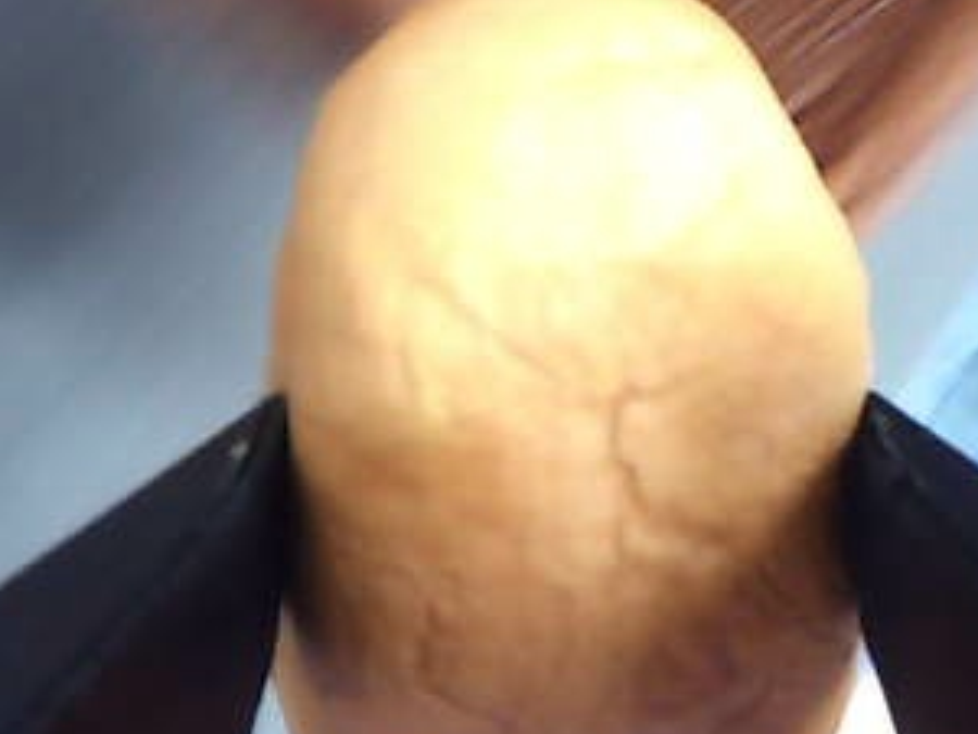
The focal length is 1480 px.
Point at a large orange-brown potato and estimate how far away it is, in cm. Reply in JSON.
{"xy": [575, 412], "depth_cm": 10.8}
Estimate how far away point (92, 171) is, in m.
0.34
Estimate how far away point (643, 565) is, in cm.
11.1
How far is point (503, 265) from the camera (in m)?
0.11
